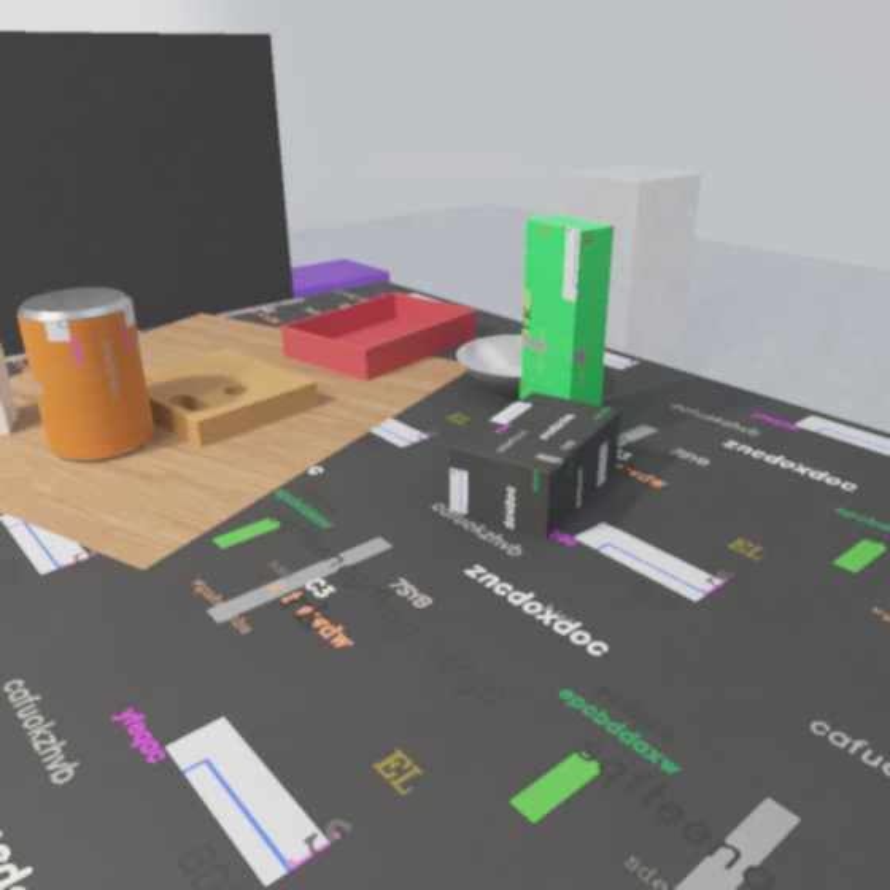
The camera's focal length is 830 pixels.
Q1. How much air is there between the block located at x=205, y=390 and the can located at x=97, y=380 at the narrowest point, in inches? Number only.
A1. 0.3

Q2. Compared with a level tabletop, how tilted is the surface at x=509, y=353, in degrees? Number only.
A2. 45

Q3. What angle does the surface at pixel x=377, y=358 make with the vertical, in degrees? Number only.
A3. 0

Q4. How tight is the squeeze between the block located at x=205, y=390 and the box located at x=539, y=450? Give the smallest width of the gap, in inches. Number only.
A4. 7.4

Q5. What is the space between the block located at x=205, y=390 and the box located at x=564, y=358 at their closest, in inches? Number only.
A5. 6.6

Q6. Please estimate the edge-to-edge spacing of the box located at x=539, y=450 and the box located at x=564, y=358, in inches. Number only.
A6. 0.6

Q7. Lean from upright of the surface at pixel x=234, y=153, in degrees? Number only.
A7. 0

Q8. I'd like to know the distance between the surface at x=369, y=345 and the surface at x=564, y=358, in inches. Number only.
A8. 11.4

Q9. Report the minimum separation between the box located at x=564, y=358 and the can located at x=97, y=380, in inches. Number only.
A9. 11.0

